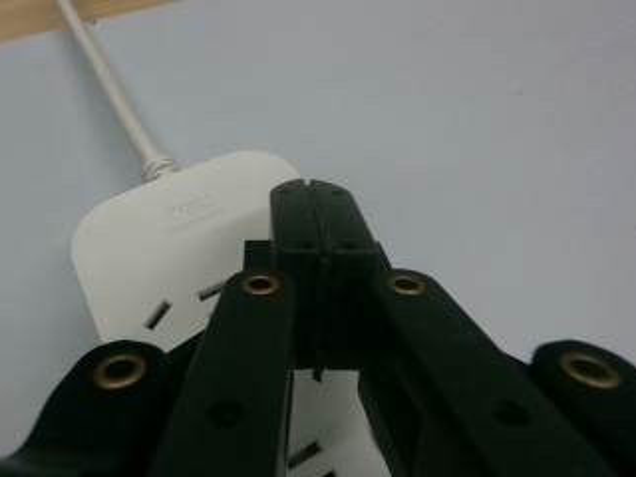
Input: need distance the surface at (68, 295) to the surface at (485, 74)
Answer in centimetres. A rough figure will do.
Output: 21 centimetres.
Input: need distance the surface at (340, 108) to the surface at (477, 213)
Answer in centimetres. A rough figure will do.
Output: 8 centimetres.
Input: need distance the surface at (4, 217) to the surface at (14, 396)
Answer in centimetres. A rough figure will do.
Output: 7 centimetres.
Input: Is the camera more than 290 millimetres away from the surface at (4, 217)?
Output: No.
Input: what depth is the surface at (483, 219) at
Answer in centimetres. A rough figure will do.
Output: 17 centimetres.
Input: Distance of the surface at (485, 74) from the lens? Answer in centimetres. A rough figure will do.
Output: 22 centimetres.
